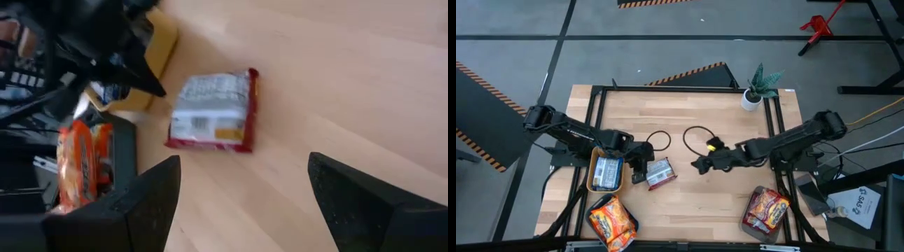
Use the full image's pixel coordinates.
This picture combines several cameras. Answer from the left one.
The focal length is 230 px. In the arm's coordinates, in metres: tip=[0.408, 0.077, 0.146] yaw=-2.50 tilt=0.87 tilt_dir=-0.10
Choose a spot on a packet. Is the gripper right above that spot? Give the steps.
Packet: at (215, 111)
Where the gripper would land: (337, 166)
Gap right in the picture ≈ -0.124 m
Gap up in the picture ≈ 0.069 m
Picture right, in the arm's axes = (cos(yaw), sin(yaw)) = (cos(-2.50), sin(-2.50)) = (-0.801, -0.598)
Picture up, in the arm's axes = (-sin(yaw), cos(yaw)) = (0.598, -0.801)
Move = gap right × picture right + gap up × picture up = -0.124 × (-0.801, -0.598) + 0.069 × (0.598, -0.801) = (0.141, 0.019) m
New position = tip + move = (0.408, 0.077) + (0.141, 0.019) = (0.549, 0.096) m
Distance to move = √(0.141² + 0.019²) = 0.142 m
Lined up (within 0.02 m)? 0.142 ≥ 0.02, so no
